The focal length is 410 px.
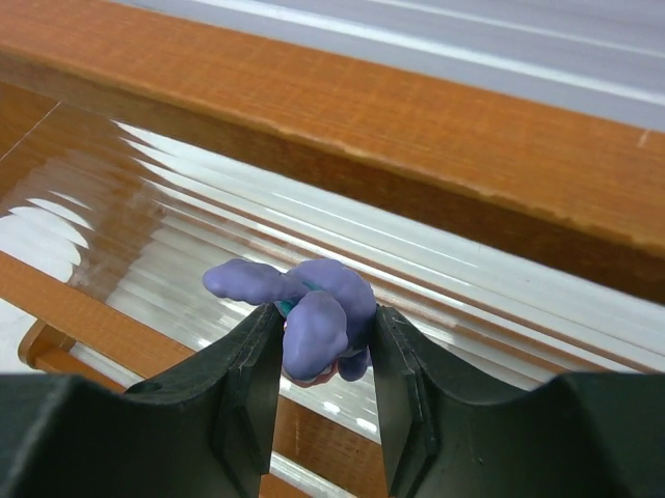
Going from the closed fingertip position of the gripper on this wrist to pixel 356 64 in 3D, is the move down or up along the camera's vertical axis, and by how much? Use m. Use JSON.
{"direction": "up", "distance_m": 0.046}

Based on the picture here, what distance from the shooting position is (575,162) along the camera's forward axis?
0.157ft

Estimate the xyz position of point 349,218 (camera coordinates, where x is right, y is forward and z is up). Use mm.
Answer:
(16, 332, 24)

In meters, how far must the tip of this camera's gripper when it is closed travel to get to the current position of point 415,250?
0.184

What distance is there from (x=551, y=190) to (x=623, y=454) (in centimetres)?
2.7

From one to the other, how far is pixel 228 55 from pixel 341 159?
1.08 inches

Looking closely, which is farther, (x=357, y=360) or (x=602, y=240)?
(x=357, y=360)

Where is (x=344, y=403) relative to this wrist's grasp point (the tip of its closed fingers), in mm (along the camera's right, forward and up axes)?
(12, 116, -82)

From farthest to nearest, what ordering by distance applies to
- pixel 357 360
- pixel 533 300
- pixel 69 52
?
pixel 533 300 → pixel 357 360 → pixel 69 52

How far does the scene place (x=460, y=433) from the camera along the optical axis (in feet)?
0.165

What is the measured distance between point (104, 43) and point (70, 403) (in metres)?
0.058

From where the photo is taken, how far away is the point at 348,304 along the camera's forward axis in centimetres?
13.1

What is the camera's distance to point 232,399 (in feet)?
0.246

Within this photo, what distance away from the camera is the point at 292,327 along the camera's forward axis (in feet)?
0.370

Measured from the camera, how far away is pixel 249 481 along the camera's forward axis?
3.44 inches

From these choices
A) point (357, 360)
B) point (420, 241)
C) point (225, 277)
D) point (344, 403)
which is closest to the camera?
point (225, 277)

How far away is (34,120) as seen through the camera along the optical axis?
0.258m

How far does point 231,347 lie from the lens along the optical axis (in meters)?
0.099

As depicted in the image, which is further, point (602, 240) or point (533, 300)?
point (533, 300)

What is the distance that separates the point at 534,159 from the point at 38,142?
0.307 meters

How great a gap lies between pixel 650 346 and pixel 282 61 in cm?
32.1

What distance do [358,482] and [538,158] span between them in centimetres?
14.0

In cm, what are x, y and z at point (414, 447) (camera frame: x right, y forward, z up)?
(1.5, 7.5, -3.7)

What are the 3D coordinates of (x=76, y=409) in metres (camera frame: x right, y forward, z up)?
(-0.022, 0.035, -0.014)

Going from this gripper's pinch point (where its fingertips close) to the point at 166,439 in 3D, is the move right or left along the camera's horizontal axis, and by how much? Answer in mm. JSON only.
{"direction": "left", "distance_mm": 17}

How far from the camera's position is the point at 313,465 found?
0.153m

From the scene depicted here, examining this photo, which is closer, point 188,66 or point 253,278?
point 188,66
